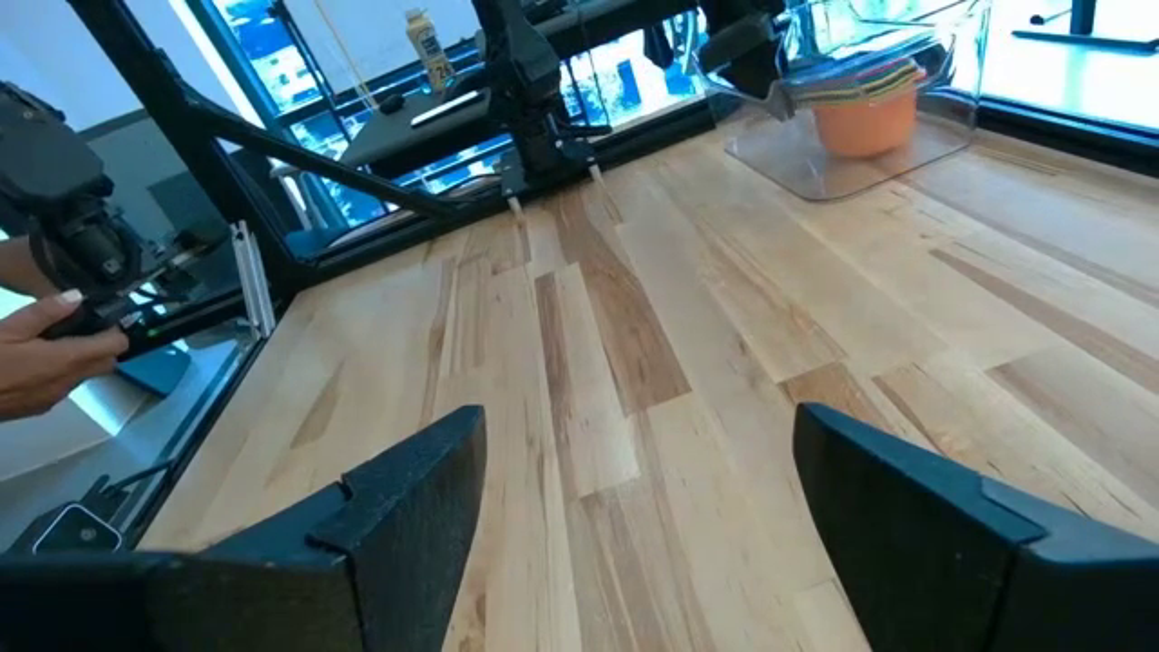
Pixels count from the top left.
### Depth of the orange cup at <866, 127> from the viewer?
approximately 47.7 centimetres

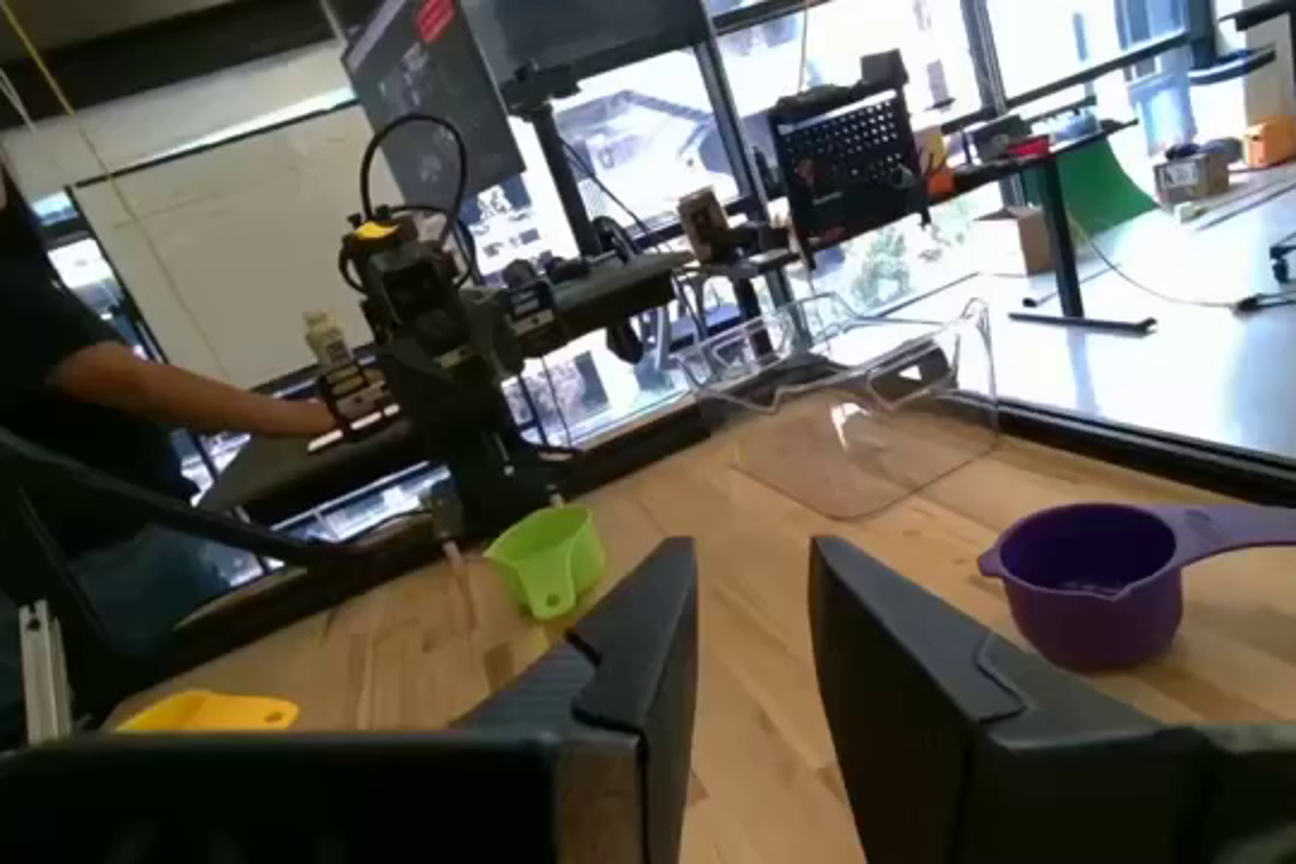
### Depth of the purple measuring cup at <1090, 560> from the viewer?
approximately 36.5 centimetres

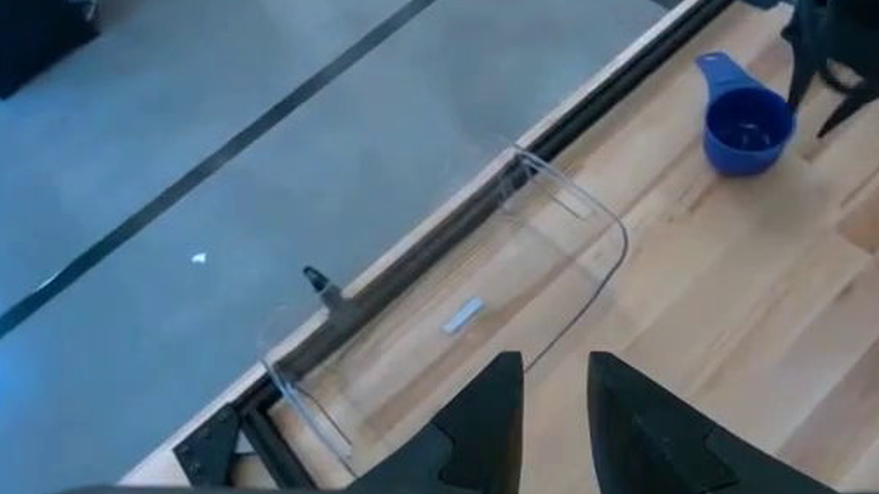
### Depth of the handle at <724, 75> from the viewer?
approximately 52.1 centimetres

